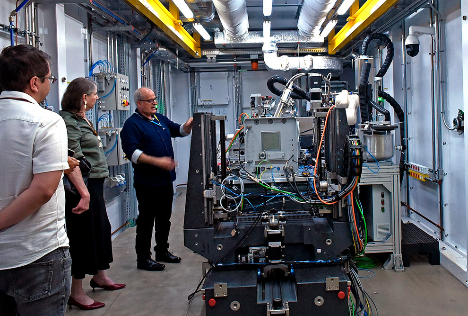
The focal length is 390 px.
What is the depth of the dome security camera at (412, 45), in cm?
392.4
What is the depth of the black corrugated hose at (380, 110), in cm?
380.8
